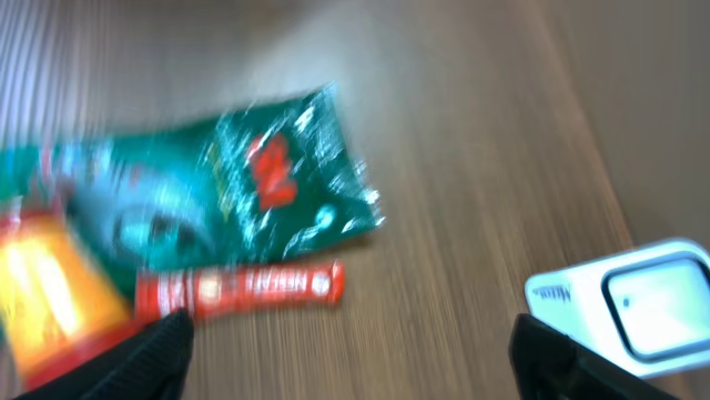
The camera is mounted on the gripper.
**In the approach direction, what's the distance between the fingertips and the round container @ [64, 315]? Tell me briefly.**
I'd say 8.7 centimeters.

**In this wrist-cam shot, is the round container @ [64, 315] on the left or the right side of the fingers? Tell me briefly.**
Looks like left.

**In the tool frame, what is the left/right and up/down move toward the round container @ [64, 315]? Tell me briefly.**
It's 16.7 centimeters left and 7.6 centimeters down.

